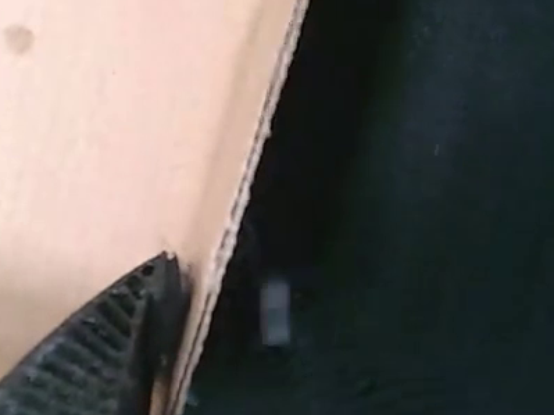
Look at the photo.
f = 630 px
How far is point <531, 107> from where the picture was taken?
0.150 metres
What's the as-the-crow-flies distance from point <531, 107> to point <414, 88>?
0.028 metres
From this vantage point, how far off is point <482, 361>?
0.155 metres
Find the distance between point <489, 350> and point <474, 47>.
0.071 metres
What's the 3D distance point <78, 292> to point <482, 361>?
0.096 metres
